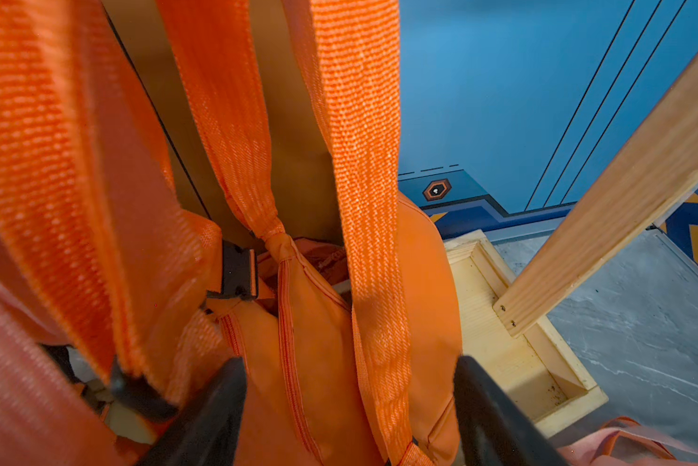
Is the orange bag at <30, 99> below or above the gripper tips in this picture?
above
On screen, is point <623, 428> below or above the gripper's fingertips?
below
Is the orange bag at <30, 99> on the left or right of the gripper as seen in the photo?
left
